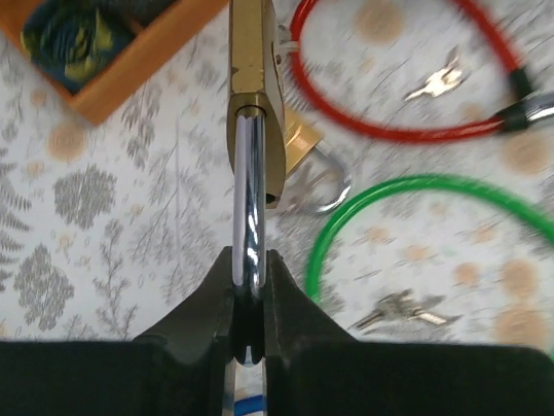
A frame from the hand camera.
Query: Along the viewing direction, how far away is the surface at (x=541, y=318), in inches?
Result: 13.9
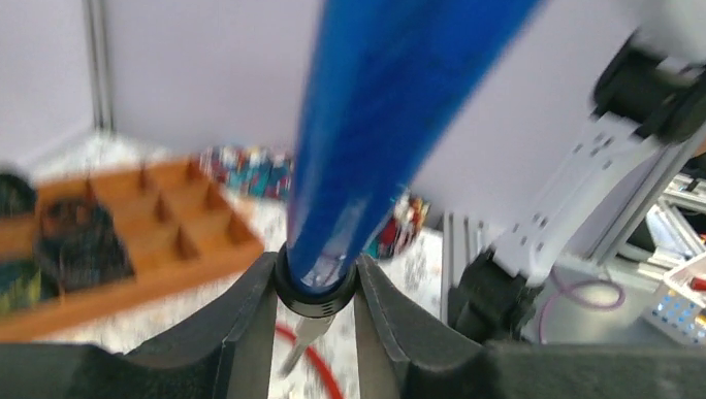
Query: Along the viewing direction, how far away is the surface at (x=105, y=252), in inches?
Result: 20.8
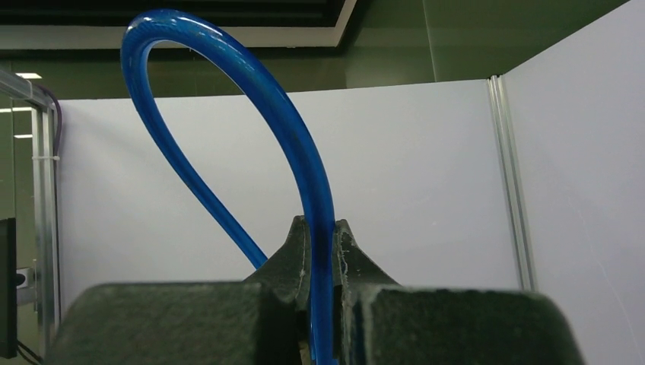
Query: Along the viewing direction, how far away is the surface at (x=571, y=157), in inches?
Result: 26.3
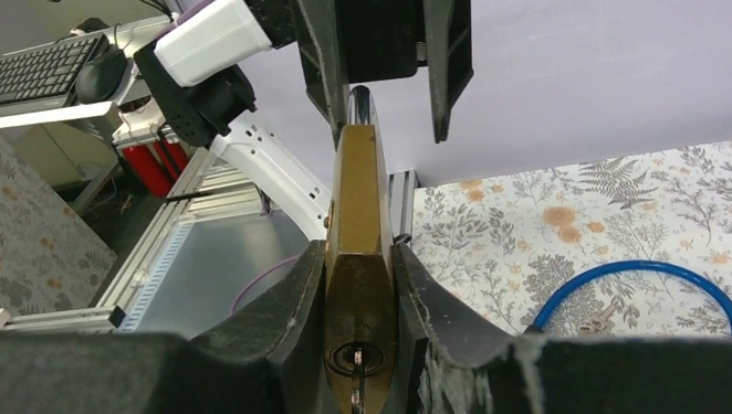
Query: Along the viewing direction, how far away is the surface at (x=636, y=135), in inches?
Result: 31.6
